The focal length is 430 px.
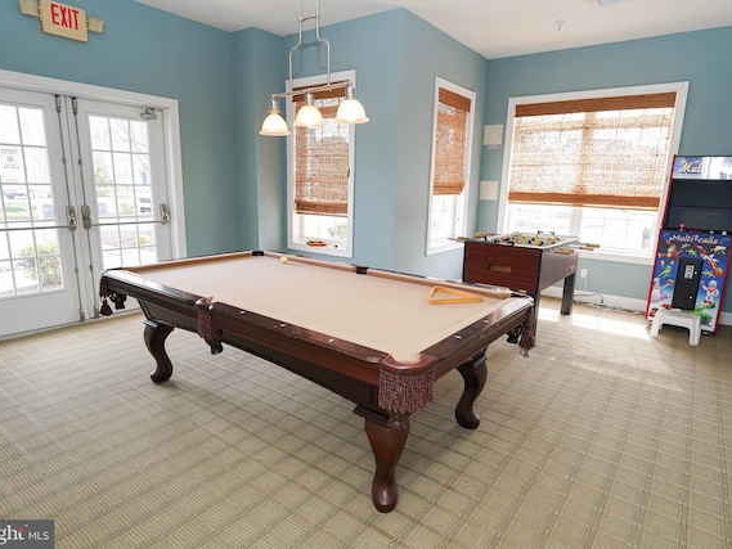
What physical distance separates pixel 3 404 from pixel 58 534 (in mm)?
1329

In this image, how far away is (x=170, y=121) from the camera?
4136 millimetres

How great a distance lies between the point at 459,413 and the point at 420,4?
324 cm

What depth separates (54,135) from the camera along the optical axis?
3.52 meters

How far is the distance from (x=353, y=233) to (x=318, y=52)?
1.78 meters

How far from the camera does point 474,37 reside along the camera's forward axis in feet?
14.2

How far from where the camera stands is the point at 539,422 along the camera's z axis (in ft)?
7.91

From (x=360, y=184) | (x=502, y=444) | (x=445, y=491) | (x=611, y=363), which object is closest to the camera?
(x=445, y=491)

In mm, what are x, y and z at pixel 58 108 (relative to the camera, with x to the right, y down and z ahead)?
(-2449, -1324, 3501)

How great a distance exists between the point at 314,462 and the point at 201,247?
124 inches

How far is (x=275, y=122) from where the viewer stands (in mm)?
2611

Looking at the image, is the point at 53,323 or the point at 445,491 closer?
the point at 445,491

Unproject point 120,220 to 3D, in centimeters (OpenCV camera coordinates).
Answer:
(-225, -49, 400)

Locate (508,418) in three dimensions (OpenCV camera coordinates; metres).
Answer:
(0.82, 0.83, 2.45)

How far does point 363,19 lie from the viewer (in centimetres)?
386

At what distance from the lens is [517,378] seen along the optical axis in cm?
296

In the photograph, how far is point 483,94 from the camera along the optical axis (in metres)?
5.11

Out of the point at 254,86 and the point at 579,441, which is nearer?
the point at 579,441

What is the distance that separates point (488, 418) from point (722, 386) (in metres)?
1.77

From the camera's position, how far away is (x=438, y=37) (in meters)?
4.12

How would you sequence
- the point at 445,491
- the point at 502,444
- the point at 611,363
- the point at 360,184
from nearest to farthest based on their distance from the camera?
the point at 445,491 → the point at 502,444 → the point at 611,363 → the point at 360,184

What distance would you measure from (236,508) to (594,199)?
4525 mm
